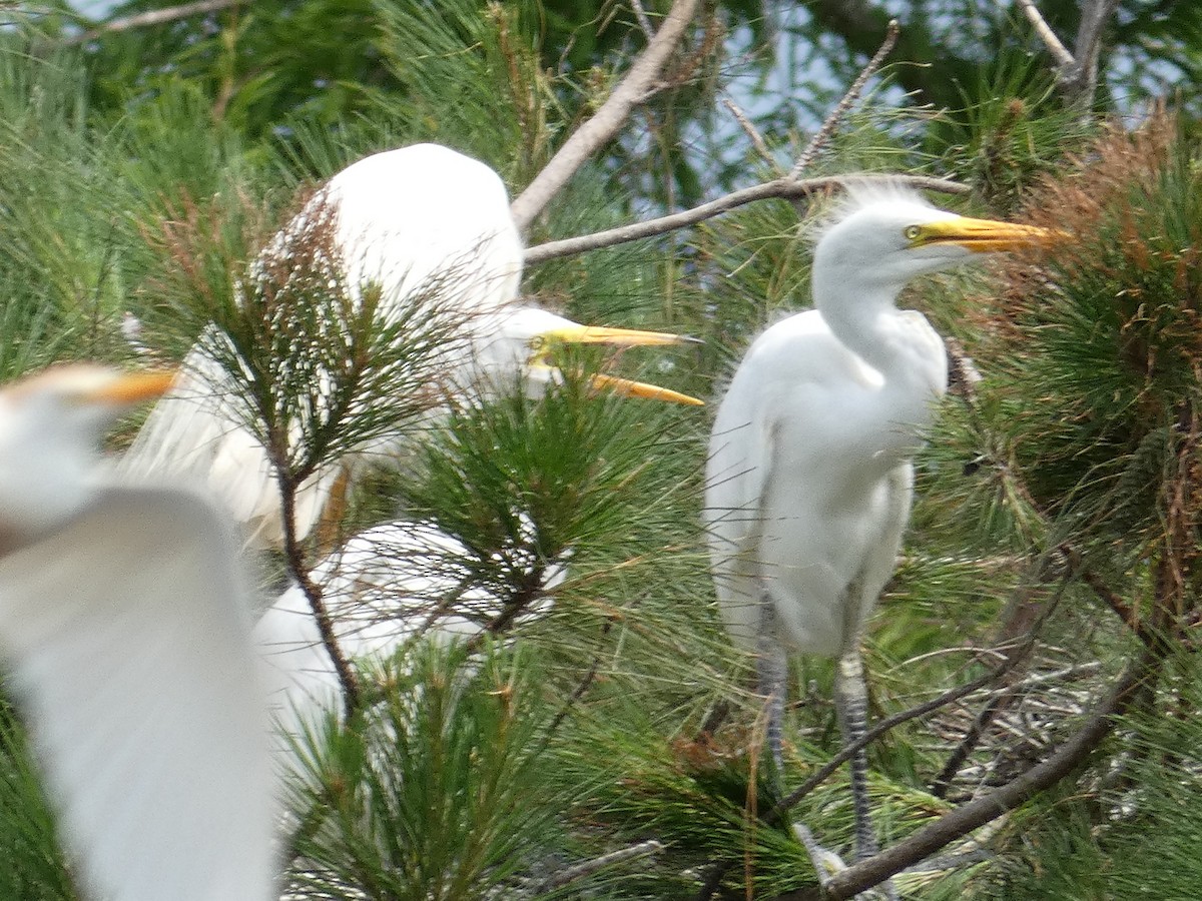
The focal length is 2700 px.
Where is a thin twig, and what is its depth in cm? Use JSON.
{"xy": [723, 205], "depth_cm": 187.9}
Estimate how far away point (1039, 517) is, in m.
1.48
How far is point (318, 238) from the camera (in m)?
1.37
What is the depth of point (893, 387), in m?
1.94
